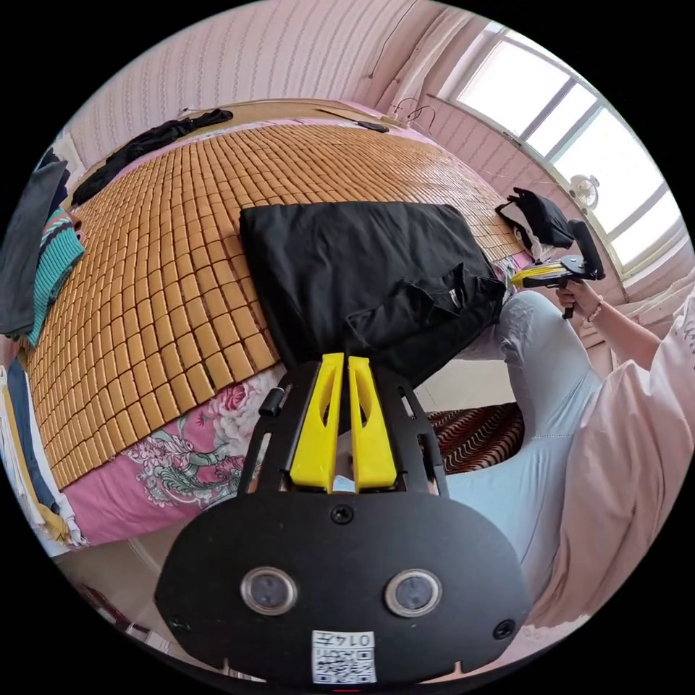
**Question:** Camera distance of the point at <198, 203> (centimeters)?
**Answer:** 25.8 cm

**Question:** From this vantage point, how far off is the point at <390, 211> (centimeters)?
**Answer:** 33.9 cm

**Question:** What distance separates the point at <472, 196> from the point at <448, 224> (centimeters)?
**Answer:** 45.8 cm

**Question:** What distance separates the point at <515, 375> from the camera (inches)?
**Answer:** 13.8 in

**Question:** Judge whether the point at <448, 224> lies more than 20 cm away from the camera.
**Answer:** yes

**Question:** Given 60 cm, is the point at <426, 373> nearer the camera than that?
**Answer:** yes

